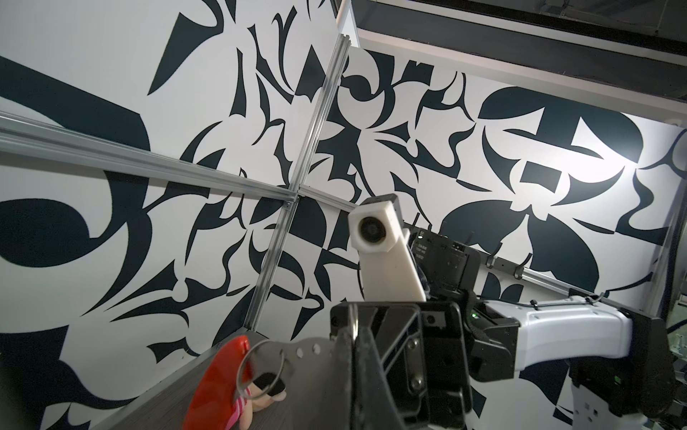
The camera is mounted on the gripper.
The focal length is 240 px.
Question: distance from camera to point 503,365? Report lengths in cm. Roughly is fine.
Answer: Approx. 24 cm

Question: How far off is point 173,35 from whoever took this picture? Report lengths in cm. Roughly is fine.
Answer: Approx. 33 cm

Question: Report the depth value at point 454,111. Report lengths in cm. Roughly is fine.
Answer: Approx. 75 cm

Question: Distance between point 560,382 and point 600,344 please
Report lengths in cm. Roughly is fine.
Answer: Approx. 53 cm

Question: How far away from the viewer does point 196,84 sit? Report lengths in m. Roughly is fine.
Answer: Approx. 0.39 m

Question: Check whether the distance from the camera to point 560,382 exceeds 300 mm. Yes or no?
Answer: Yes

